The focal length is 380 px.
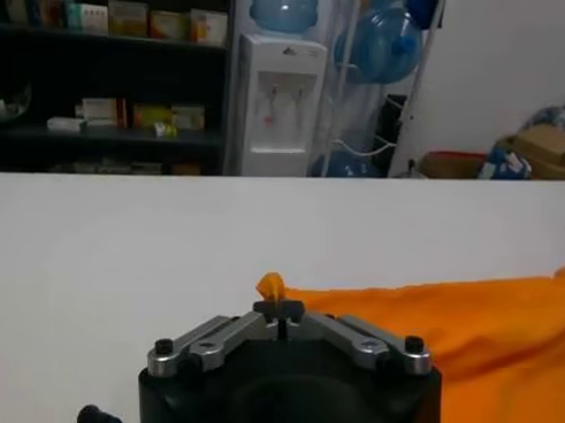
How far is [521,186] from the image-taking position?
2.231ft

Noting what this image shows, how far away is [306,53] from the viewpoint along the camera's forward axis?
1.418 m

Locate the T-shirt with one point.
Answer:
[486, 327]

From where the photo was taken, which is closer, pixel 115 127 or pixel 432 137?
pixel 115 127

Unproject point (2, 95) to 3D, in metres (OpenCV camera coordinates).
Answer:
(-1.188, -0.491, 1.522)

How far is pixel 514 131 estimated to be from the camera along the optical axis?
2292mm

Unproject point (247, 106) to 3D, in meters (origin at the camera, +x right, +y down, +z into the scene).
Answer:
(-0.137, -0.410, 1.474)

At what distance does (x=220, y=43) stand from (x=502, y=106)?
64.44 inches

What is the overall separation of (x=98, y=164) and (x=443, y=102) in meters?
1.798

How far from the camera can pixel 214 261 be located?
0.385 metres

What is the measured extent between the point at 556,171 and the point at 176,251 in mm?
2164

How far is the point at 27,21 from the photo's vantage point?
4.633ft

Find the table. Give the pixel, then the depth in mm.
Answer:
[119, 254], 372 mm

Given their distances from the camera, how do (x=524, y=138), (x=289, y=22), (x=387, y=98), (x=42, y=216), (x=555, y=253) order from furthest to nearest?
1. (x=524, y=138)
2. (x=387, y=98)
3. (x=289, y=22)
4. (x=555, y=253)
5. (x=42, y=216)

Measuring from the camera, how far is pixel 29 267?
336mm

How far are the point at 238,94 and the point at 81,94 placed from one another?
2.348ft

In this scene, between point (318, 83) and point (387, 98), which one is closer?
point (318, 83)

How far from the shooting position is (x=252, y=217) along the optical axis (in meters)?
0.467

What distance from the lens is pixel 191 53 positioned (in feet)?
5.402
